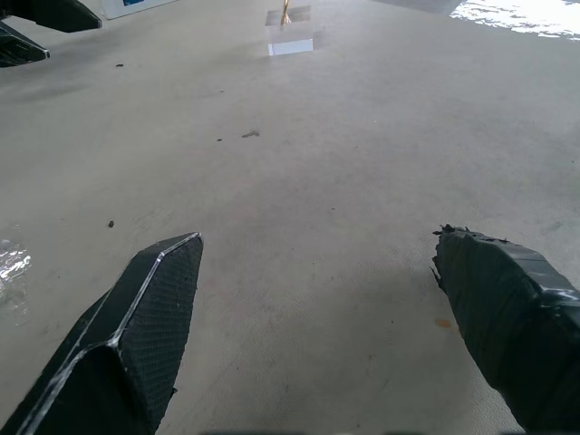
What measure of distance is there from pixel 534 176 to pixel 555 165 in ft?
0.041

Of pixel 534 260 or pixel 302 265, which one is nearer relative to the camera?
pixel 534 260

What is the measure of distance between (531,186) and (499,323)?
3.49 inches

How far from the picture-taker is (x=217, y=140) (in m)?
0.187

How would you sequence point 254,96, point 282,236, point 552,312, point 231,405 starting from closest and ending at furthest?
1. point 552,312
2. point 231,405
3. point 282,236
4. point 254,96

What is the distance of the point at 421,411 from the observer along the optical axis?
0.084 meters

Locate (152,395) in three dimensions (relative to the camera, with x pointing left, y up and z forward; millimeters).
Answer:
(25, -34, 67)

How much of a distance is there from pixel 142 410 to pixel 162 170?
0.128 metres

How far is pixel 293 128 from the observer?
0.186 meters

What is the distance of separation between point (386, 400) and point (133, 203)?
0.127 metres

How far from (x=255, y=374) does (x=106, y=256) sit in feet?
0.257

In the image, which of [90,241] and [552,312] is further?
[90,241]

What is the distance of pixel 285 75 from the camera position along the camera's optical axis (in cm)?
23.3

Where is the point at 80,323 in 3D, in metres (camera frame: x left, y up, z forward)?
(0.038, -0.020, 0.066)

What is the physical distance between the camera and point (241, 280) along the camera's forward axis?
0.121 m

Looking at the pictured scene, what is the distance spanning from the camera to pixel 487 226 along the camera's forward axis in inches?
4.88

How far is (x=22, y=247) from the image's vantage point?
147 mm

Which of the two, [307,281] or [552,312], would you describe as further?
[307,281]

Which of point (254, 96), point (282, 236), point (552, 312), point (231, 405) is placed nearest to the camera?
point (552, 312)

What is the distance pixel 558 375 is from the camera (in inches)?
2.35

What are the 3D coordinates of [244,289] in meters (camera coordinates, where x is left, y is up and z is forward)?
(0.013, -0.024, 0.118)

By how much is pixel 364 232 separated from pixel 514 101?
0.383 feet

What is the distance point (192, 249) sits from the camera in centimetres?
9.4
